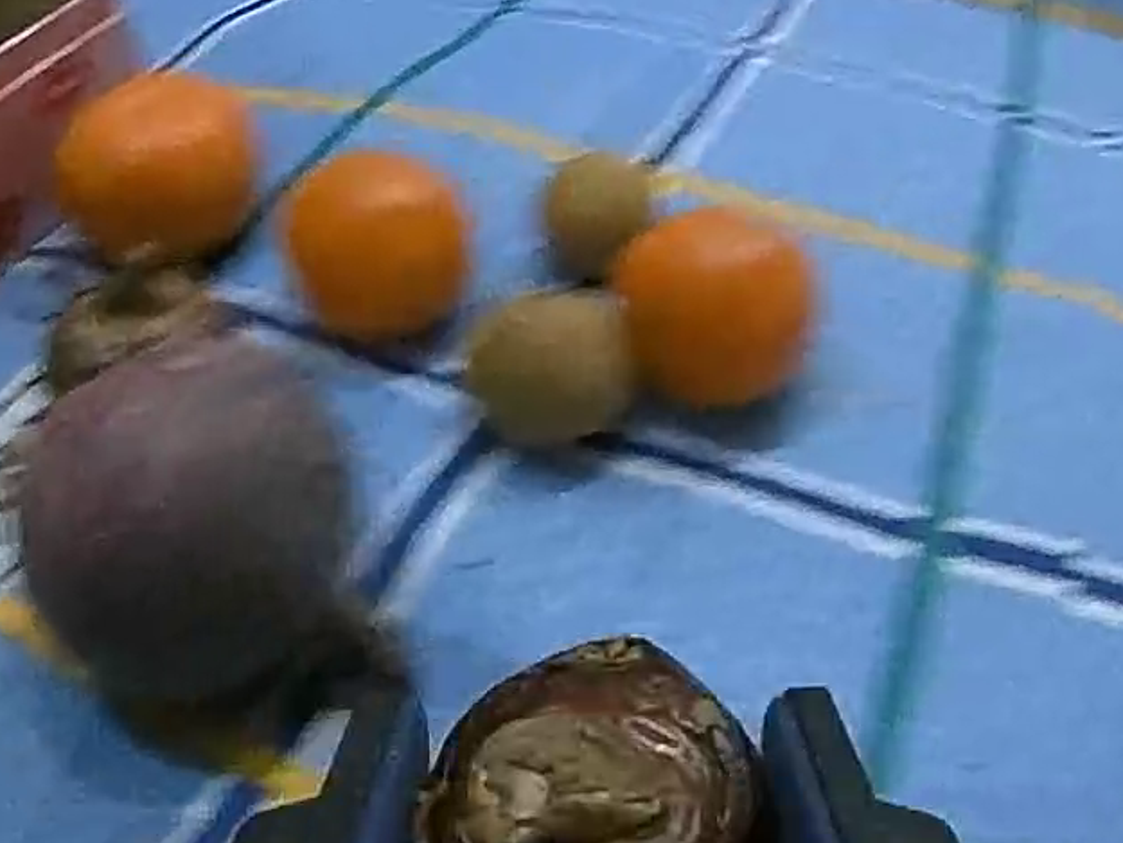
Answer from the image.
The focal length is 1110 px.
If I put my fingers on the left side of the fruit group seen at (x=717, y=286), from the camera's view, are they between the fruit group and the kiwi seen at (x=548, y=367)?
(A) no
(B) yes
B
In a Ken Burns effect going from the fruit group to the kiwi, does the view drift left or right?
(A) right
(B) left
B
